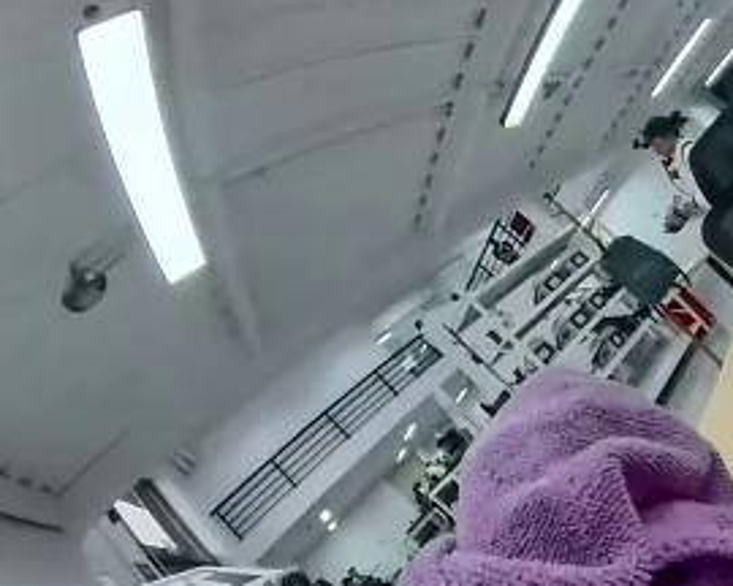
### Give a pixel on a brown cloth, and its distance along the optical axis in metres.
not in the image

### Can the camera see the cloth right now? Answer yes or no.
yes

